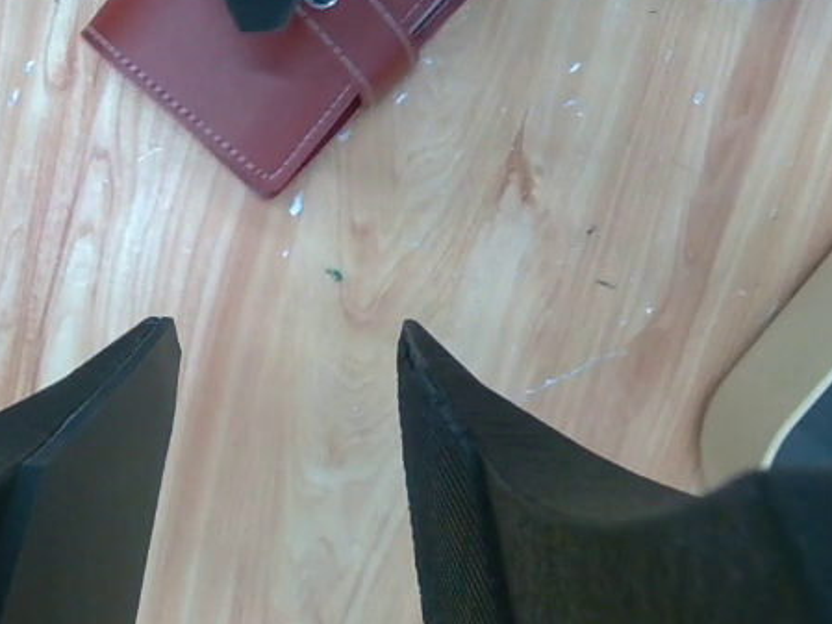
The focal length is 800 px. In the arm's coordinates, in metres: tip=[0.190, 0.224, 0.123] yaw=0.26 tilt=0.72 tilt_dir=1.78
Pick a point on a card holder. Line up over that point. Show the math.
Card holder: pixel (262, 89)
Where the gripper would land: (278, 245)
Error right in the picture ≈ -0.004 m
Error up in the picture ≈ 0.049 m
Picture right, in the arm's axes = (cos(yaw), sin(yaw)) = (cos(0.26), sin(0.26)) = (0.966, 0.257)
Picture up, in the arm's axes = (-sin(yaw), cos(yaw)) = (-0.257, 0.966)
Move = error right × picture right + error up × picture up = -0.004 × (0.966, 0.257) + 0.049 × (-0.257, 0.966) = (-0.016, 0.046) m
Goal = tip + move = (0.190, 0.224) + (-0.016, 0.046) = (0.174, 0.270) m
Length of the move = √((-0.016)² + 0.046²) = 0.049 m
Lined up before the move (within 0.02 m)? 0.049 ≥ 0.02, so no
